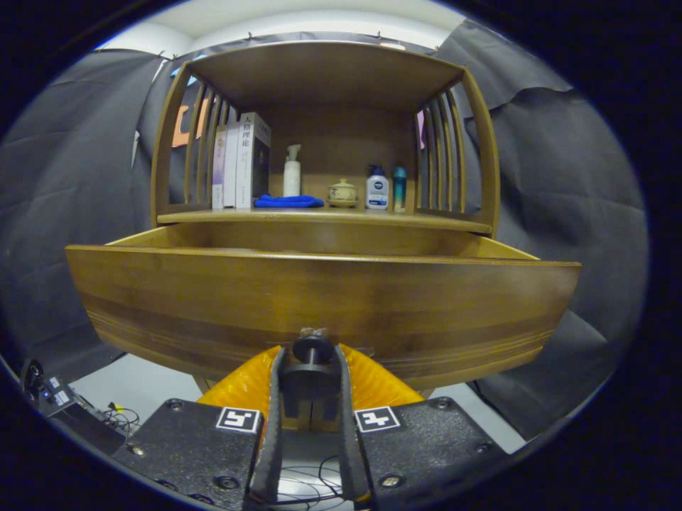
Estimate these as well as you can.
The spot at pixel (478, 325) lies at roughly 15.1 cm from the camera.
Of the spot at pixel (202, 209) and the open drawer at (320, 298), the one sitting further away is the spot at pixel (202, 209).
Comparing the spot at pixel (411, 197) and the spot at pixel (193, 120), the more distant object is the spot at pixel (411, 197).
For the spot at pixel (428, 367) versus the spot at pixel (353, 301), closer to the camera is the spot at pixel (353, 301).
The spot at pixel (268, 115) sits 53.6 cm from the camera.
